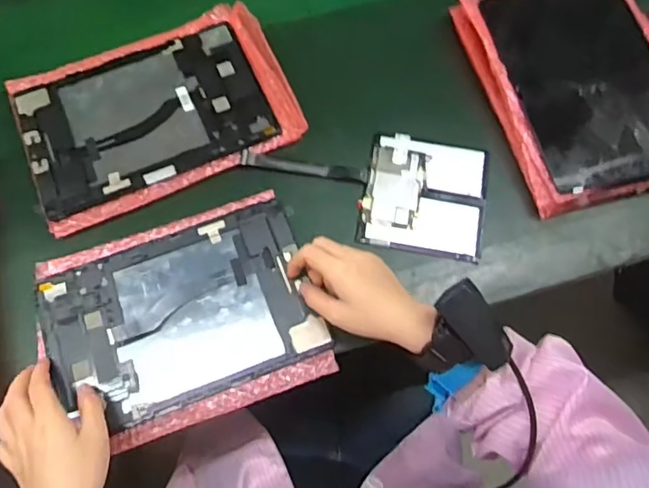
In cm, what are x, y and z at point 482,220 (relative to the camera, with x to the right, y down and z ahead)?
(16.4, -2.4, 54.5)

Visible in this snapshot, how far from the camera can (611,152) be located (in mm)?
538

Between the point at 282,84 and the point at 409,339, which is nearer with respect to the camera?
the point at 409,339

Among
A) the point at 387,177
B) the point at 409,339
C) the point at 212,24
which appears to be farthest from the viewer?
the point at 212,24

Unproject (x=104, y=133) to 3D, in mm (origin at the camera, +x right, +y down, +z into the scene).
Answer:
(-234, -117, 561)

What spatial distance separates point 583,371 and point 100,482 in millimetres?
387

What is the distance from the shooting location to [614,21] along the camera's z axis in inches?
23.22

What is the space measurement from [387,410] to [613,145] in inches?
15.93

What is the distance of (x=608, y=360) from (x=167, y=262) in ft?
3.484

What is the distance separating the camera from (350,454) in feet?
1.966

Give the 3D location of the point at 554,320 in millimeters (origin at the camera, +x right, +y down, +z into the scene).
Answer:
(551, 184, 1264)

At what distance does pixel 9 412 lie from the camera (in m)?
0.432

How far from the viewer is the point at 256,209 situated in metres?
0.539

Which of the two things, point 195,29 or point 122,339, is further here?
point 195,29

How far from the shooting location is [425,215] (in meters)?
0.541

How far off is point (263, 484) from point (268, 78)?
0.434m

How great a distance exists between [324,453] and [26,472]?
0.310 metres

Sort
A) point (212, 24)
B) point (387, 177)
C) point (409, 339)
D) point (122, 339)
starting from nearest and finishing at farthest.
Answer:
point (409, 339)
point (122, 339)
point (387, 177)
point (212, 24)

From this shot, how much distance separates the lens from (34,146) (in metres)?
0.548

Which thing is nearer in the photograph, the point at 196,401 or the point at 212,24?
the point at 196,401

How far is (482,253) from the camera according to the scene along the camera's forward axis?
1.730 ft

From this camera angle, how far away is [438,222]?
54.0 cm

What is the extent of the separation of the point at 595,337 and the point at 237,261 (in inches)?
39.02
